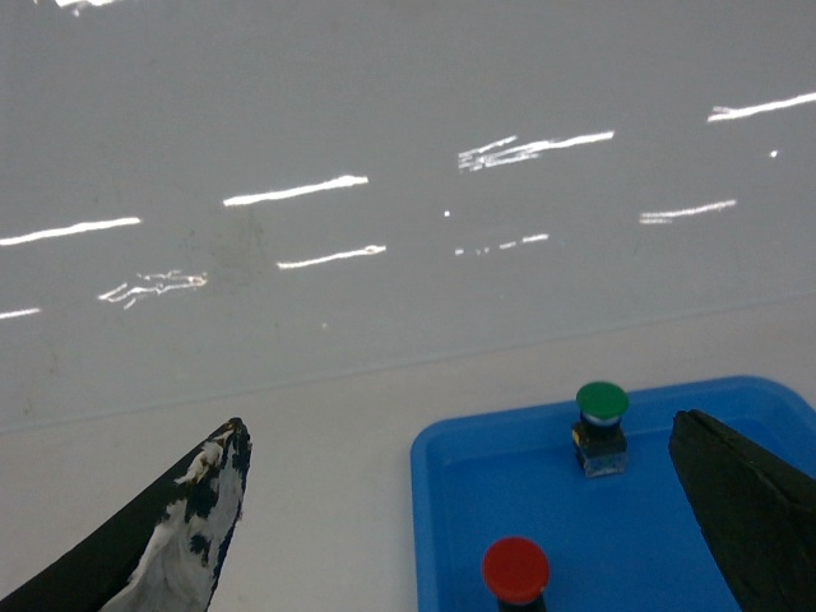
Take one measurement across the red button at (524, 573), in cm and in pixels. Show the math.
Physical span ≈ 3.8 cm
Endpoints: (482, 573), (550, 573)
Span in the image = 550 - 482 = 68 px
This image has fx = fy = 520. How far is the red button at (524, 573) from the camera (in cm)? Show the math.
Depth = focal length * physical span / span in the image = 520 * 3.8 / 68 = 29.1 cm
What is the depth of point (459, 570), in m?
0.369
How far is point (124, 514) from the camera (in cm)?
7.2
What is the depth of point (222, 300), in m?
0.590
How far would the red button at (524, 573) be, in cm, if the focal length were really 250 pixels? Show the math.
Depth = focal length * physical span / span in the image = 250 * 3.8 / 68 = 14.0 cm
